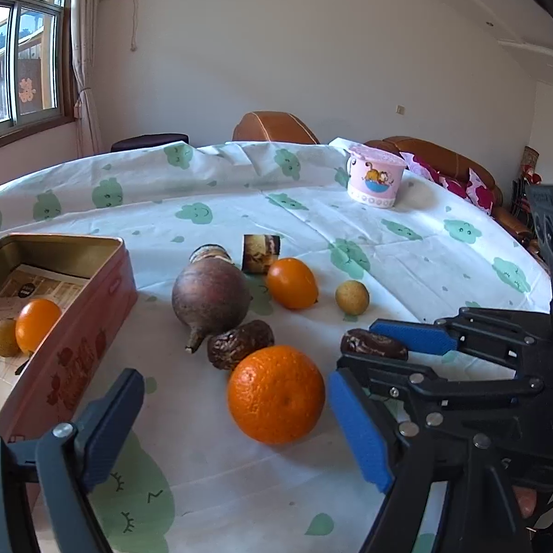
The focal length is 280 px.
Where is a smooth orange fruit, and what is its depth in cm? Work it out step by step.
Location: (290, 281)
Edges: (280, 258), (303, 309)
Size in pixels = √((303 - 280)² + (309 - 258)²) = 56 px
Physical size ≈ 4.0 cm
Distance from the camera = focal length × physical size / size in pixels = 280 × 4.0 / 56 = 20.0 cm
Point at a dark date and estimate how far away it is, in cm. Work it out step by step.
Location: (241, 343)
Edges: (208, 358), (273, 332)
Size in pixels = √((273 - 208)² + (358 - 332)²) = 70 px
Physical size ≈ 3.7 cm
Distance from the camera = focal length × physical size / size in pixels = 280 × 3.7 / 70 = 14.8 cm
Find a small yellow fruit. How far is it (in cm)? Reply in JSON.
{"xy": [353, 297], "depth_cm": 19.3}
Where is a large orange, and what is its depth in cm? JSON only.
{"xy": [276, 393], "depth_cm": 11.2}
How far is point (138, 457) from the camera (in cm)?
11.6
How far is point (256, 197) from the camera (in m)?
0.380
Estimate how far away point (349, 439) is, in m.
0.085
